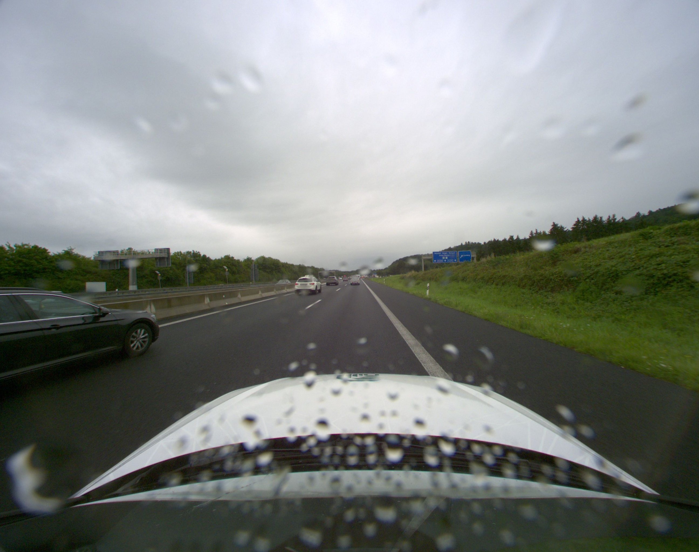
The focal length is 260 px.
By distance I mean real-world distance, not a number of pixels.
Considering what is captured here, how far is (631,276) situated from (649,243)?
2.29 meters

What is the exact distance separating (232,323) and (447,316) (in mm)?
7771

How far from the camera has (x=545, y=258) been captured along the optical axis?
14259mm

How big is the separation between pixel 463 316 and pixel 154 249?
5859 centimetres

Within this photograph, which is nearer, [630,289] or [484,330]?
[484,330]

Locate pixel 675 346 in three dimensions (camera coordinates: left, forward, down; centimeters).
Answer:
(-622, 507, 138)

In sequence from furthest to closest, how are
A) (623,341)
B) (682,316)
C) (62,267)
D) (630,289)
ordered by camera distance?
(62,267)
(630,289)
(682,316)
(623,341)

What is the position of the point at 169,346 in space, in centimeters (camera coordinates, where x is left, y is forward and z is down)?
(423, 597, 163)

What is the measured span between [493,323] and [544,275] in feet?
22.6

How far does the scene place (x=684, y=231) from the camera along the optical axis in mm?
9222

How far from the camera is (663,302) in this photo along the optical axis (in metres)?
7.10

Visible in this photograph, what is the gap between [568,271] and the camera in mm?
11196

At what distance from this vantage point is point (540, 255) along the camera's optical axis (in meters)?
16.2

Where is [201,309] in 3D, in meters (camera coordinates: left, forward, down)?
(7.27, 12.43, 1.65)

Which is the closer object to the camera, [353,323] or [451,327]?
[451,327]

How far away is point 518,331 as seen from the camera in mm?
7246

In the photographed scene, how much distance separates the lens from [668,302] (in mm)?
7030

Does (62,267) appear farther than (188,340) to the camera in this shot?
Yes

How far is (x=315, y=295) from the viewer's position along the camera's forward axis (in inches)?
902

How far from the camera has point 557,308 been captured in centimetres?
992

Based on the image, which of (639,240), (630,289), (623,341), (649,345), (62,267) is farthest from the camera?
(62,267)

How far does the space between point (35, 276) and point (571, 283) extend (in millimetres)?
82600

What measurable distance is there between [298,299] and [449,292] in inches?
474
